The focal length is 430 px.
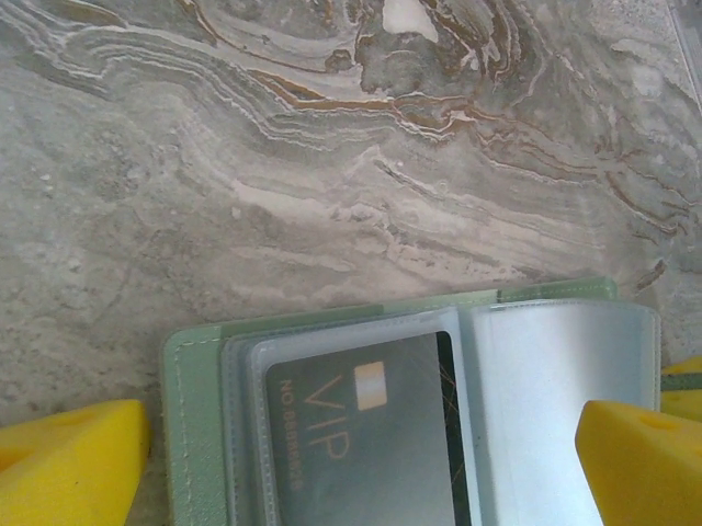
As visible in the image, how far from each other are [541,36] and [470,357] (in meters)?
0.13

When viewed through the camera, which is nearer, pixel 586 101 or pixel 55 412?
pixel 55 412

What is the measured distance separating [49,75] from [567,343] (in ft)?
0.52

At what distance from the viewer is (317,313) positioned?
0.12 meters

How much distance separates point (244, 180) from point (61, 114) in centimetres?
4.2

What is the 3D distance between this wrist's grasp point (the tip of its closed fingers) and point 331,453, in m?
0.01

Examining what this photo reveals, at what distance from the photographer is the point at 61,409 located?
9.0cm

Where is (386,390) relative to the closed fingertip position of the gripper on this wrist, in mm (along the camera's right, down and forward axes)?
(6, -4, 14)

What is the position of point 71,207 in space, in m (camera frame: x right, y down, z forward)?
(-0.063, -0.012, 0.094)

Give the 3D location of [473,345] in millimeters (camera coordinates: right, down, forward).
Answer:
(34, 24, 124)

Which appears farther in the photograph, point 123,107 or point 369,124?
point 369,124

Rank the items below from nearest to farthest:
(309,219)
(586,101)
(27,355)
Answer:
(27,355), (309,219), (586,101)

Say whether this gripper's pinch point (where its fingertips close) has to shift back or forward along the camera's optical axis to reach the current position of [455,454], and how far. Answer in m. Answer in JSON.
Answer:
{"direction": "forward", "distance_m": 0.024}

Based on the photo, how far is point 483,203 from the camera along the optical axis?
14.7 centimetres

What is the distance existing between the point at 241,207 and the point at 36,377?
0.06 m

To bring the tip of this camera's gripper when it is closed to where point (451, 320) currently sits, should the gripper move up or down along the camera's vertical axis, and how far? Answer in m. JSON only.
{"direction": "up", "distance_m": 0.019}

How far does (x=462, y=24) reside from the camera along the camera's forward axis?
0.497 ft

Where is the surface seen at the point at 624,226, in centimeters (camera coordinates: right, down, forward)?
(11.4, -1.6, 18.1)

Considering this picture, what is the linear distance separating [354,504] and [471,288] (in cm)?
7.4

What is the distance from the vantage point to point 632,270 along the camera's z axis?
0.591 feet

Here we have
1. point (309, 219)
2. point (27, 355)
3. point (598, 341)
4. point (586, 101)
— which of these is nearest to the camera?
point (27, 355)

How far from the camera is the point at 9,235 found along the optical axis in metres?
0.09

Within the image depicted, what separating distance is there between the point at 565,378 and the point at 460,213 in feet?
0.21

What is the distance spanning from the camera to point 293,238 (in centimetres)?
11.6

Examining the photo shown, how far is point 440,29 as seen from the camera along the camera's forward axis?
147 mm

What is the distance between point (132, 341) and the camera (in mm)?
97

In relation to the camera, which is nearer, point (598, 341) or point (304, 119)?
point (304, 119)
